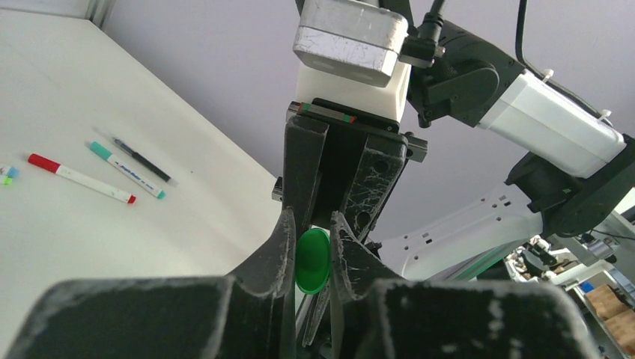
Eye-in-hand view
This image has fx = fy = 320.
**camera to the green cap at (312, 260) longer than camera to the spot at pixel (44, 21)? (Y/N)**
N

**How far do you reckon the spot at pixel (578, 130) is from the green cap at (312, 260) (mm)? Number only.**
312

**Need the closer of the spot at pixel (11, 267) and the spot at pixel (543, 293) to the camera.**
spot at pixel (543, 293)

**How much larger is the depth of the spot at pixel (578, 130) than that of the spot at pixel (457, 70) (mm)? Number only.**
67

